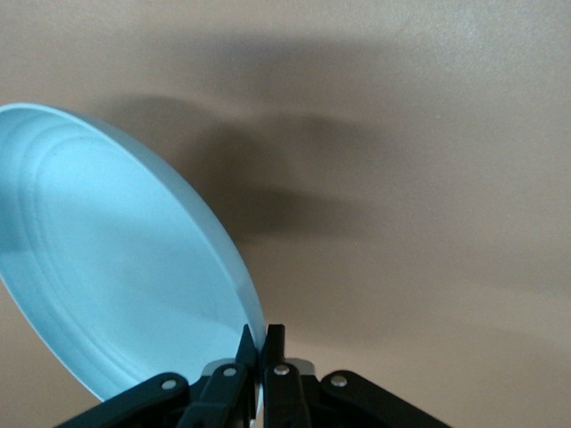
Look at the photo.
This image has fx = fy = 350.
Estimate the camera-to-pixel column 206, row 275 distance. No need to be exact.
176mm
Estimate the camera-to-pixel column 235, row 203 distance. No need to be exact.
267mm
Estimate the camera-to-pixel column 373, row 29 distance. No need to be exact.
197mm
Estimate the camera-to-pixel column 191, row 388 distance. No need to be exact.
114mm
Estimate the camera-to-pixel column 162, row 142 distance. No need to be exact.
258mm
